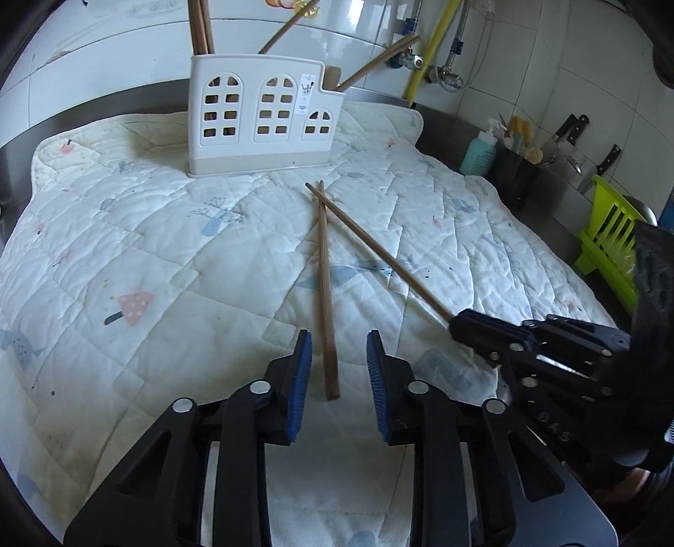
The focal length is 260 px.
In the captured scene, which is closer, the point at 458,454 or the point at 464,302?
the point at 458,454

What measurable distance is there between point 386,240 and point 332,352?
0.123 metres

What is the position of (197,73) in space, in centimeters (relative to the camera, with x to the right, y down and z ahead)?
(-14.1, -19.7, 17.1)

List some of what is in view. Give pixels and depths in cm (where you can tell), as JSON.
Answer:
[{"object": "dark utensil pot", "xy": [516, 176], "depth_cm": 43.9}, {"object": "white utensil holder", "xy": [260, 121], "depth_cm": 24.5}, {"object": "green rack", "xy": [610, 235]}, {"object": "teal bottle", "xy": [478, 153], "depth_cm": 48.1}, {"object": "white quilted cloth", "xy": [146, 235], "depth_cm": 16.7}]

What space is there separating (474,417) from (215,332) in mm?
128

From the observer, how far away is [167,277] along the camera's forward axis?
5.68 inches

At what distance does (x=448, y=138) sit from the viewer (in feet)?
1.963

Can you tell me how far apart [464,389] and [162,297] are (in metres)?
0.193

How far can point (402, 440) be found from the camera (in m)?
0.065

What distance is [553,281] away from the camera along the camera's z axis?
25.4 cm

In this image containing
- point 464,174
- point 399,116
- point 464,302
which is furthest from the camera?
point 464,174

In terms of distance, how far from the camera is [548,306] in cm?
21.0

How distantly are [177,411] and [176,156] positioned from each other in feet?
1.162

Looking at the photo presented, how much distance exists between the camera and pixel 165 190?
0.218 m

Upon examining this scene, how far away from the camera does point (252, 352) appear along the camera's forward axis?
0.413 ft

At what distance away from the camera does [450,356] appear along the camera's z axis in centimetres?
14.9

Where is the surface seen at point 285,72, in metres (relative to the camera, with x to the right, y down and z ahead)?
(-0.058, -0.214, 0.213)

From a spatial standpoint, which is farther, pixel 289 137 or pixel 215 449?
pixel 289 137
